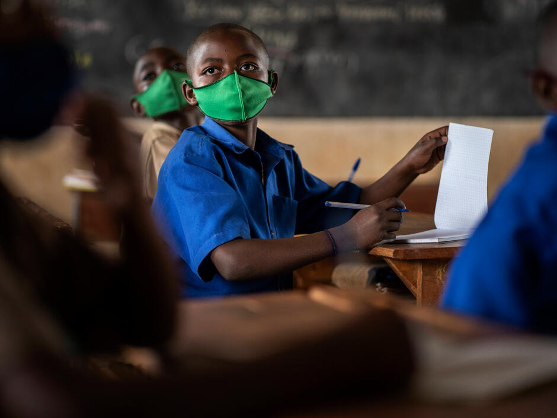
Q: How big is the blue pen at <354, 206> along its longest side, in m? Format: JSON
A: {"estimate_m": 0.15}
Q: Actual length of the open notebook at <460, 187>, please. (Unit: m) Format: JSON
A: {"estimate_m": 0.20}
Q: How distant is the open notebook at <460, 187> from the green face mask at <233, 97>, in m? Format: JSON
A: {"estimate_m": 0.42}
